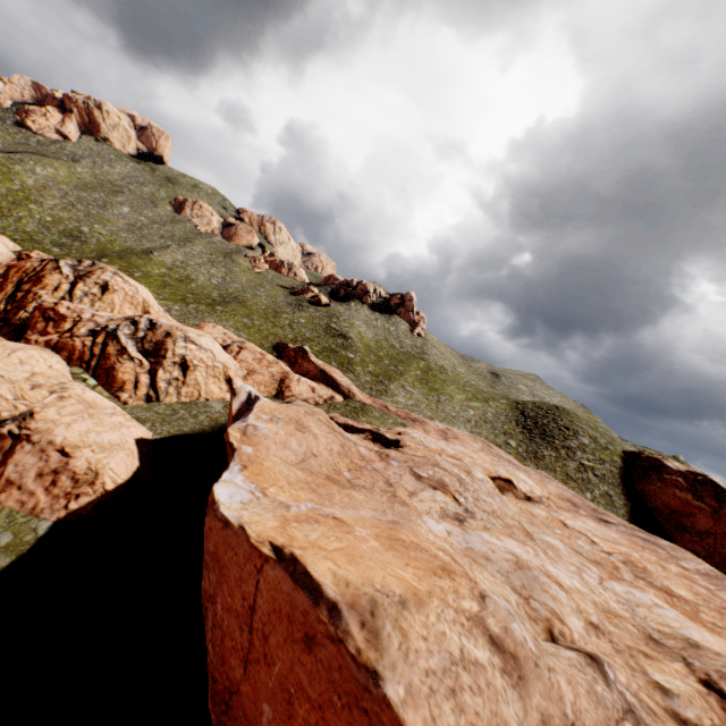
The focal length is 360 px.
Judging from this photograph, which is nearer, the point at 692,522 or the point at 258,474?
the point at 258,474

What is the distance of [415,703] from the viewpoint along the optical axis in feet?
24.8

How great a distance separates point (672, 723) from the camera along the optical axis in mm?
12312

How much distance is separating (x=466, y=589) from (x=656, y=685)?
863 cm

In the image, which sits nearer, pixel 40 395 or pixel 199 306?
pixel 40 395

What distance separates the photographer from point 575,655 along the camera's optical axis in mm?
12594

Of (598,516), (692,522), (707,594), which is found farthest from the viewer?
(692,522)

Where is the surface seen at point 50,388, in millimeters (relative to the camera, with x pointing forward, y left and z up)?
(24859, 21402, -1748)

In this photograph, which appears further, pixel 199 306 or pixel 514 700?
pixel 199 306

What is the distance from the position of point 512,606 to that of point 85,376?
1366 inches

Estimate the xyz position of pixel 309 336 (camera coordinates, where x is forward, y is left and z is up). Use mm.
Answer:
(61938, 9194, 4549)

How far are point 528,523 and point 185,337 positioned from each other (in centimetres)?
3358

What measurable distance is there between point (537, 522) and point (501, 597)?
16.1 meters

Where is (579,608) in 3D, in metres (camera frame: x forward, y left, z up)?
(16.34, -9.73, -11.06)

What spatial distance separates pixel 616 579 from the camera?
22.2 meters

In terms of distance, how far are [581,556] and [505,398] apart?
43.1 m

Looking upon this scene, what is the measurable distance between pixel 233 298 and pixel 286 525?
60.6 metres

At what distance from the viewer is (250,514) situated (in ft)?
43.5

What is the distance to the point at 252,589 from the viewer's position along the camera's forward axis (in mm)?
10602

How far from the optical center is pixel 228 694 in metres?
11.1

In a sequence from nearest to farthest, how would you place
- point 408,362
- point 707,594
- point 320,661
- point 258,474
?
point 320,661
point 258,474
point 707,594
point 408,362

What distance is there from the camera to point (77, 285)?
39781mm

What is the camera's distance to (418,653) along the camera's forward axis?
28.5 feet
